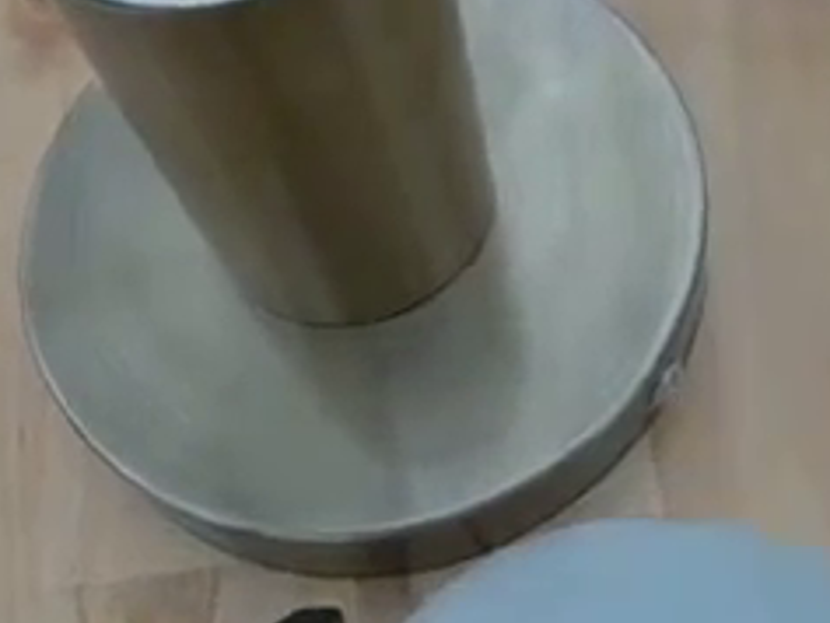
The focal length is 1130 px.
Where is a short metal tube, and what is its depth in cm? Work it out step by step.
Location: (264, 64)
Edge pixels: (106, 86), (460, 19)
Size in pixels = sqrt((460 - 106)^2 + (86 - 19)^2) = 360 px
Physical size: about 3.8 cm
Distance from the camera = focal length * physical size / size in pixels = 1130 * 3.8 / 360 = 11.9 cm
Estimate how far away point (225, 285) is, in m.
0.165
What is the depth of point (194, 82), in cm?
11.1
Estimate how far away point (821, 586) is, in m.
0.089
